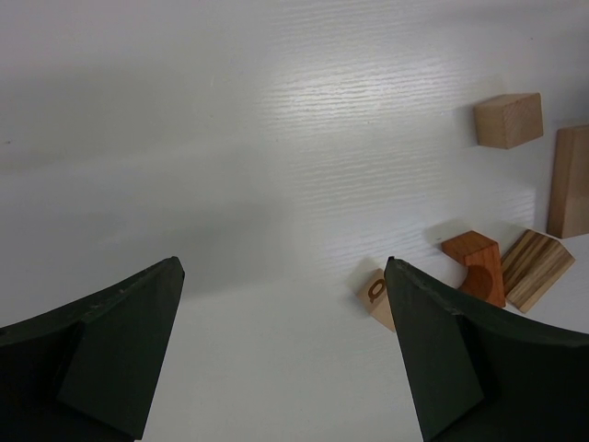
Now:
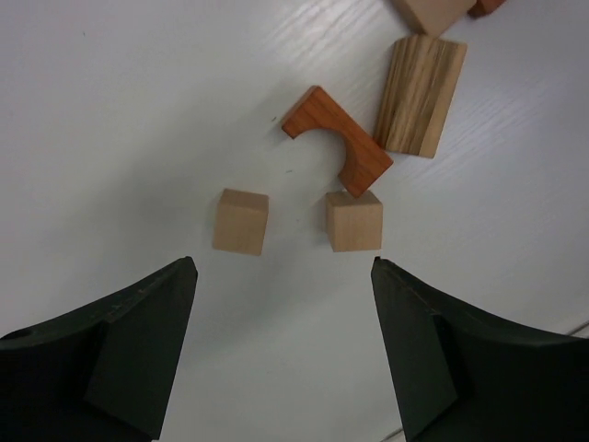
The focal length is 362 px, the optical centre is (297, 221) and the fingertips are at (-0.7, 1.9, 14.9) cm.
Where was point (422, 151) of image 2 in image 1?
[522, 307]
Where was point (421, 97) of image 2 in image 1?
[540, 276]
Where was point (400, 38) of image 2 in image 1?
[537, 232]
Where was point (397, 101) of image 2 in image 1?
[525, 271]
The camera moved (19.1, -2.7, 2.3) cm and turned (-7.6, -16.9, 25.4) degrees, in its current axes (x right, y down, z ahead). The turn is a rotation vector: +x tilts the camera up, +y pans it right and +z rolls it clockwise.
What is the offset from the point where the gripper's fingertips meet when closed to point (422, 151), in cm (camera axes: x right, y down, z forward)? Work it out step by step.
In image 1: (522, 307)
Lens distortion: small
Corrected for the turn = (522, 307) rotated by (7.6, 16.9, -25.4) degrees = (715, 114)
Disparity in x = 715 - 422 = 293 px
Pixels from centre = 715 - 297 = 418 px
Depth = (focal length * move right - pixels from centre * move ahead) / disparity = (362 * 19.1 - 418 * 2.3) / 293 = (6914.2 - 961.4) / 293 = 5952.8 / 293 = 20.3 cm
Right of the camera = (x - centre x) * depth / focal length = (422 - 297) * 20.3 / 362 = 7.0 cm
Down from the camera = (y - centre y) * depth / focal length = (151 - 221) * 20.3 / 362 = -3.9 cm
Offset = (right, down, depth) - fingertips = (7.0, -3.9, 20.3) - (-0.7, 1.9, 14.9) = (7.7, -5.8, 5.4) cm
Between the fingers? no
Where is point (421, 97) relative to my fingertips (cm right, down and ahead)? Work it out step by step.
In image 1: (540, 276)
Lens distortion: small
Corrected for the turn = (540, 276) rotated by (7.6, 16.9, -25.4) degrees = (729, 65)
Disparity in x = 729 - 421 = 308 px
Pixels from centre = 729 - 297 = 432 px
Depth = (focal length * move right - pixels from centre * move ahead) / disparity = (362 * 19.1 - 432 * 2.3) / 308 = (6914.2 - 993.6) / 308 = 5920.6 / 308 = 19.2 cm
Right of the camera = (x - centre x) * depth / focal length = (421 - 297) * 19.2 / 362 = 6.6 cm
Down from the camera = (y - centre y) * depth / focal length = (97 - 221) * 19.2 / 362 = -6.6 cm
Offset = (right, down, depth) - fingertips = (6.6, -6.6, 19.2) - (-0.7, 1.9, 14.9) = (7.3, -8.5, 4.3) cm
Between the fingers? no
